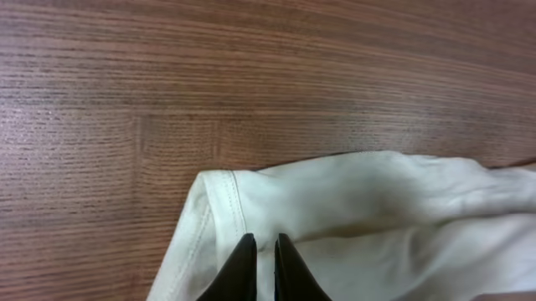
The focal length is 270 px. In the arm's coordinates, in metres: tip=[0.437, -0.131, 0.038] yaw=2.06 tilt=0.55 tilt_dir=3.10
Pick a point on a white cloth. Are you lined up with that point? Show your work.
White cloth: pixel (408, 226)
Where the gripper would land: (241, 220)
Gap right in the image ≈ 0.108 m
Gap up in the image ≈ -0.012 m
Image right, in the arm's axes = (cos(yaw), sin(yaw)) = (cos(2.06), sin(2.06)) = (-0.470, 0.883)
Image up, in the arm's axes = (-sin(yaw), cos(yaw)) = (-0.883, -0.470)
Move = gap right × image right + gap up × image up = 0.108 × (-0.470, 0.883) + (-0.012) × (-0.883, -0.470) = (-0.040, 0.101) m
New position = tip + move = (0.437, -0.131) + (-0.040, 0.101) = (0.397, -0.030) m
Length of the move = √((-0.040)² + 0.101²) = 0.109 m
Lined up (within 0.02 m)? 0.109 ≥ 0.02, so no
